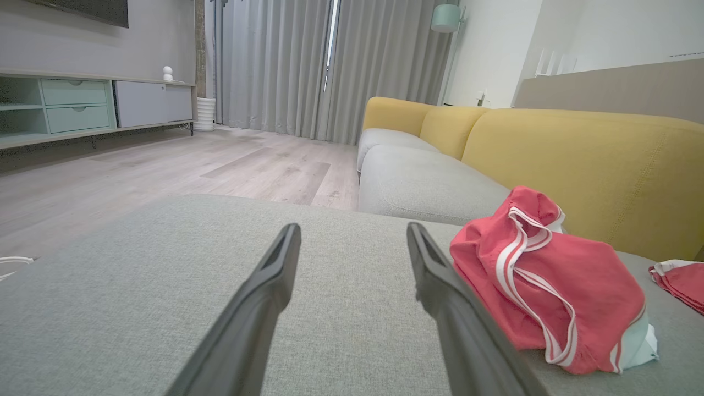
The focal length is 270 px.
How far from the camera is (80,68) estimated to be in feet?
5.80

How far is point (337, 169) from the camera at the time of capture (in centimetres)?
230.3

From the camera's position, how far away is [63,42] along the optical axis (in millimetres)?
1617

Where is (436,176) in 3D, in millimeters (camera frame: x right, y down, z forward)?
(296, -117, 939)

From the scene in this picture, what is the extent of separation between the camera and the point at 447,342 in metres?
0.07

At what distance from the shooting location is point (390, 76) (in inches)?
135.64

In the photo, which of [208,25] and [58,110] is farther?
[208,25]

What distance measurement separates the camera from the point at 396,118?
2.76m

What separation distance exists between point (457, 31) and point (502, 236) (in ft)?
12.16

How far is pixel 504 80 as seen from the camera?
73.85 inches

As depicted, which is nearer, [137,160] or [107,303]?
[107,303]

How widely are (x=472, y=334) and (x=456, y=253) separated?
0.806 feet

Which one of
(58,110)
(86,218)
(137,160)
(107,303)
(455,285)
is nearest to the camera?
(455,285)

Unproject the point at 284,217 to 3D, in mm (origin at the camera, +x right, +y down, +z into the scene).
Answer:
(-109, 13, 433)

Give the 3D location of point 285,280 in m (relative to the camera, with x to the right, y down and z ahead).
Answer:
(-0.021, 0.022, 0.083)

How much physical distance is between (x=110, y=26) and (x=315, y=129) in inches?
89.12

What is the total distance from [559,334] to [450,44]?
12.768ft

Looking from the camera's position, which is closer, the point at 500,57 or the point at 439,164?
the point at 439,164

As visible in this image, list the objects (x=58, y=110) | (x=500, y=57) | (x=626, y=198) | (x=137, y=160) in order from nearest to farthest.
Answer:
(x=626, y=198)
(x=58, y=110)
(x=137, y=160)
(x=500, y=57)

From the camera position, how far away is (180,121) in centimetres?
249.4

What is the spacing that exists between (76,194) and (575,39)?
288.0cm

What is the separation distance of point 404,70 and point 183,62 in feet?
8.44

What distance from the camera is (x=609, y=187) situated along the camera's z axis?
26.70 inches
